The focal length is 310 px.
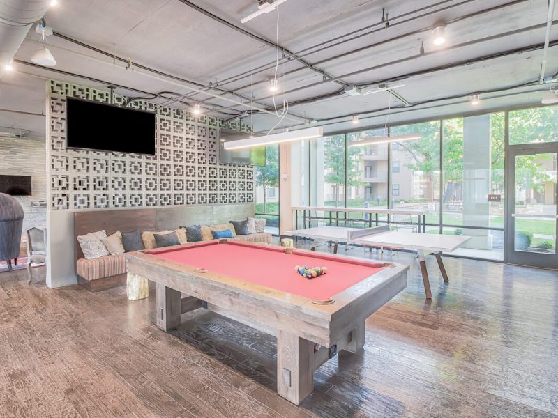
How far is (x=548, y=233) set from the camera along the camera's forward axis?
6161mm

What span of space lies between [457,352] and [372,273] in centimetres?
122

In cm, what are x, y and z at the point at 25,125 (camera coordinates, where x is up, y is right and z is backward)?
(221, -673, -817)

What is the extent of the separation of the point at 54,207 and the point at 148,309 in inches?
99.0

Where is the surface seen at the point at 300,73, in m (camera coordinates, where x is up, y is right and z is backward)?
(2.09, 0.33, -4.83)

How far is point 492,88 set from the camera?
5.45 meters

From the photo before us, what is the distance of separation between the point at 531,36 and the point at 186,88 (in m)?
4.86

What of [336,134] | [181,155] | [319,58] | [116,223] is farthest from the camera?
[336,134]

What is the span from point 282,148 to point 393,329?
7.01 metres

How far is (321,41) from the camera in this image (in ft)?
12.4

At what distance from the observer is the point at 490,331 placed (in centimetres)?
343

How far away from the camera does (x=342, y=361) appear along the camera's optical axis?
2.85 m

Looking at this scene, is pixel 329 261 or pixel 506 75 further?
pixel 506 75

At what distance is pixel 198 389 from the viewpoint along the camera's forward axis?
242 centimetres

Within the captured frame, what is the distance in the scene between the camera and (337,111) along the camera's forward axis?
7059 millimetres

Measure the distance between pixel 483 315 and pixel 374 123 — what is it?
556 cm

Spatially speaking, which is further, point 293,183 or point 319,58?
point 293,183

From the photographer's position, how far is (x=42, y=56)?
3.14 metres

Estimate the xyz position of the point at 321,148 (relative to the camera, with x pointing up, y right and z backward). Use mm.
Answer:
(1905, 1308, -9822)

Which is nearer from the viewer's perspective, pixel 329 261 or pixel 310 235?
pixel 329 261

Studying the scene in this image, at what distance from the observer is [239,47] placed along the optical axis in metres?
3.89

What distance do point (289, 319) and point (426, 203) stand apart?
6.68 m

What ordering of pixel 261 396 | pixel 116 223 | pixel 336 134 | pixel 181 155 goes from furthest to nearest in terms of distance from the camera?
pixel 336 134
pixel 181 155
pixel 116 223
pixel 261 396
